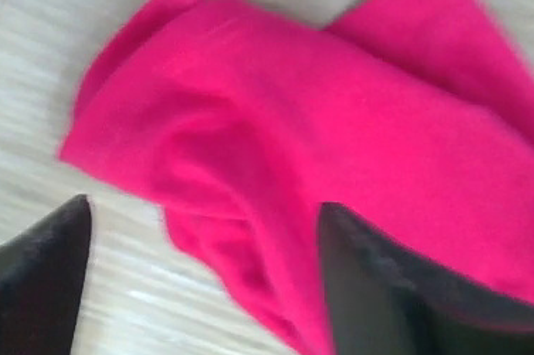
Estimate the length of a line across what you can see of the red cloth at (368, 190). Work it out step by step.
True size ≈ 18.1 cm
Opposite edges: (260, 322), (499, 33)
Apparent size = √((499 - 260)² + (322 - 33)²) = 375 px
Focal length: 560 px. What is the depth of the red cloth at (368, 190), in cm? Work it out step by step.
Depth = focal length · true size / apparent size = 560 · 18.1 / 375 = 27.0 cm
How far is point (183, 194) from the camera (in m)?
0.253
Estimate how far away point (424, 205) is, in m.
0.268
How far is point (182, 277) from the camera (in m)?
0.304
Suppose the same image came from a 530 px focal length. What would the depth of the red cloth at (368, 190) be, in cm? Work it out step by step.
Depth = focal length · true size / apparent size = 530 · 18.1 / 375 = 25.6 cm
